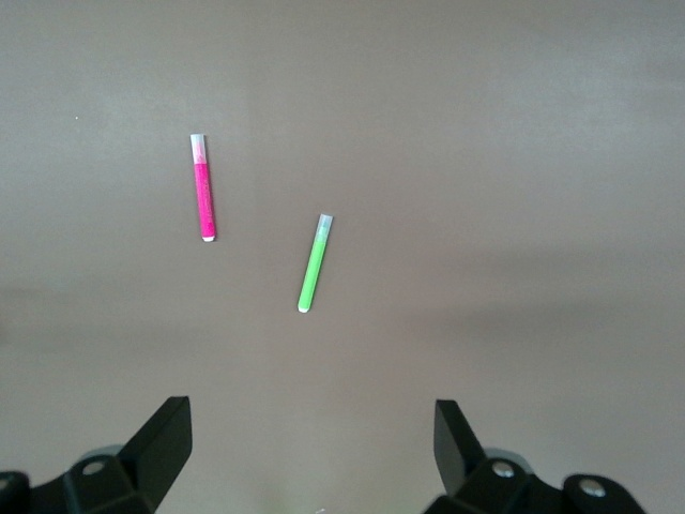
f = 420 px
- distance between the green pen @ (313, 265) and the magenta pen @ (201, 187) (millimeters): 169
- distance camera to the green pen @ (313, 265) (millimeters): 539
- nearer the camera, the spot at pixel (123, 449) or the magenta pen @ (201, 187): spot at pixel (123, 449)
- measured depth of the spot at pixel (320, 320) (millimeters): 563
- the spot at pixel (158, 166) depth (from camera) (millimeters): 521
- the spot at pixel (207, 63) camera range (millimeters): 496
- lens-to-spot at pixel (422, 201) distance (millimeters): 530
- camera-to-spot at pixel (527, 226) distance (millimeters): 536
